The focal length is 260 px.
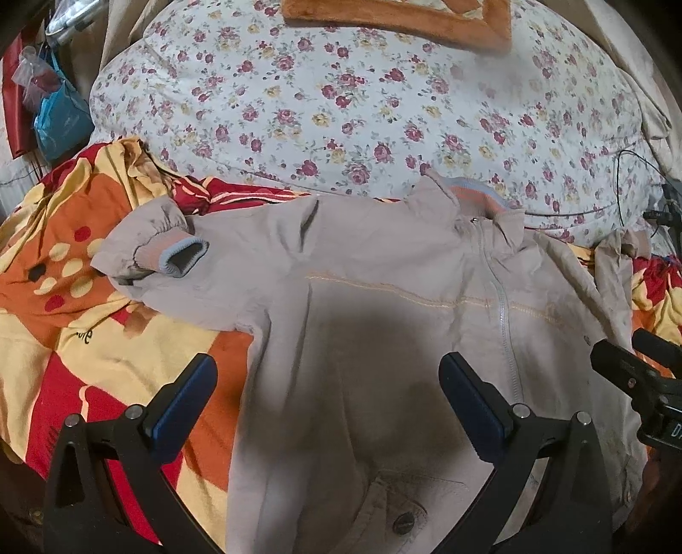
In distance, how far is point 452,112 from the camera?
1.040ft

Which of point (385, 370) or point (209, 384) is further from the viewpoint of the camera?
point (385, 370)

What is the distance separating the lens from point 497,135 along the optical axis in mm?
312

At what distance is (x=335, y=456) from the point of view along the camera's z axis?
0.12 meters

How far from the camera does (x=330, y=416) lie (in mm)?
135

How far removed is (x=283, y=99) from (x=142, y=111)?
0.32 metres

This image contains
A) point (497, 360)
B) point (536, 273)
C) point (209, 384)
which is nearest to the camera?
point (209, 384)

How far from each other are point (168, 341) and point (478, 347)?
25.5 cm

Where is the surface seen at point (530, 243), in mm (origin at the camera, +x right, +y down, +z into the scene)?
(283, -51, 287)

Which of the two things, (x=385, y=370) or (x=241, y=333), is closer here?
(x=385, y=370)

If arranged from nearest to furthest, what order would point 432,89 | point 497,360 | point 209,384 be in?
point 209,384, point 497,360, point 432,89

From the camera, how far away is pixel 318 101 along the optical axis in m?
0.34

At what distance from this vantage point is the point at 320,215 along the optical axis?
295 millimetres

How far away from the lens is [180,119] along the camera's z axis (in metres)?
0.35

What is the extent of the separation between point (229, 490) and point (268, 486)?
2.8cm

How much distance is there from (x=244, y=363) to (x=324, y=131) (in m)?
0.33

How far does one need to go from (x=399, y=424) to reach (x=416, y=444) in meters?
0.02

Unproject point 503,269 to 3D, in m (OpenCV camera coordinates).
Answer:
(0.198, -0.011, 0.251)

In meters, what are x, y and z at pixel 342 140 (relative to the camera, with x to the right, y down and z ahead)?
(0.020, -0.201, 0.345)

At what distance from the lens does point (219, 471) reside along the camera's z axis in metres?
0.13

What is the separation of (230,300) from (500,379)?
22.2 cm

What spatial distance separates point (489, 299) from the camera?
0.22m

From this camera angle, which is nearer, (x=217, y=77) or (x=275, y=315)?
(x=275, y=315)
